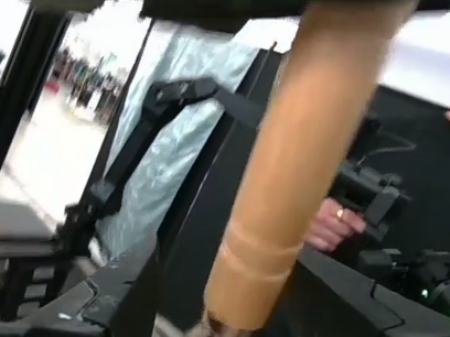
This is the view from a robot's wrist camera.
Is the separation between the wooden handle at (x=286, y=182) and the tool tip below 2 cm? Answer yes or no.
No.
